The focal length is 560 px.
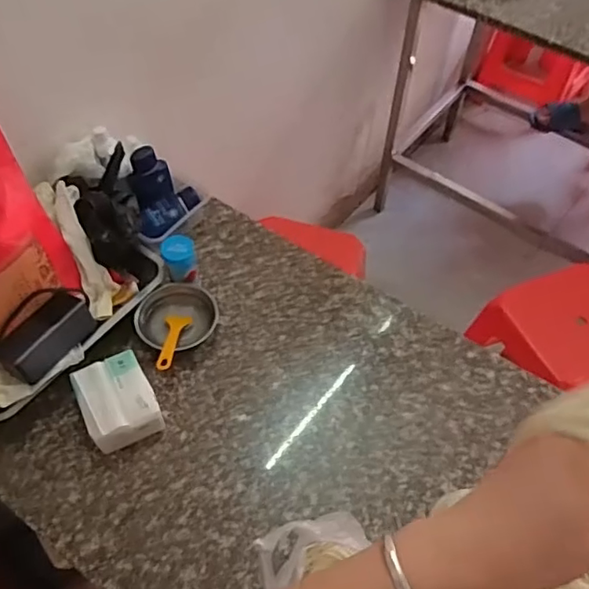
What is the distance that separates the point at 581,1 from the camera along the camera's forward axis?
4.693ft

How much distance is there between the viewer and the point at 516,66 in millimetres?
2406

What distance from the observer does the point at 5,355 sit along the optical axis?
0.718 m

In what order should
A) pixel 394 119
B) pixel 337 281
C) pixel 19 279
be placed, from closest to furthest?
pixel 19 279
pixel 337 281
pixel 394 119

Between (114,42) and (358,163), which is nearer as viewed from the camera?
(114,42)

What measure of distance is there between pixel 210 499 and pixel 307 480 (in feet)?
0.425

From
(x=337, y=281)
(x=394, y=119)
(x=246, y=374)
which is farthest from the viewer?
(x=394, y=119)

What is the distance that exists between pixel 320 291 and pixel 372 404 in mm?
206

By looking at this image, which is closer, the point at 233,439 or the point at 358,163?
the point at 233,439

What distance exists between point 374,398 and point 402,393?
0.133 feet

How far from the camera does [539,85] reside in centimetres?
236.1

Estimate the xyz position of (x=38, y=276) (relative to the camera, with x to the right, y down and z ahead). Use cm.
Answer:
(-33.7, -1.9, 73.9)

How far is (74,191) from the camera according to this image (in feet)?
2.825

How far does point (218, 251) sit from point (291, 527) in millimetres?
555

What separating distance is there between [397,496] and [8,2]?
0.943 meters

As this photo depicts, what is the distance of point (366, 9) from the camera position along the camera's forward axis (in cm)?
157.3

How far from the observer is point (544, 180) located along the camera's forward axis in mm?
2221

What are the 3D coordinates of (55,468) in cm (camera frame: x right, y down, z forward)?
(-32.4, 23.6, 71.3)

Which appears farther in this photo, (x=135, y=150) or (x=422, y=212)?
(x=422, y=212)

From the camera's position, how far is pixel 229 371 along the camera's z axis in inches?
32.29

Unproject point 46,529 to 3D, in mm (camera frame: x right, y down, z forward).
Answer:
(-319, 302, 662)

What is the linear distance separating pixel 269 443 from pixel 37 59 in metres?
0.744

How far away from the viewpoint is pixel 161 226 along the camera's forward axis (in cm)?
93.8
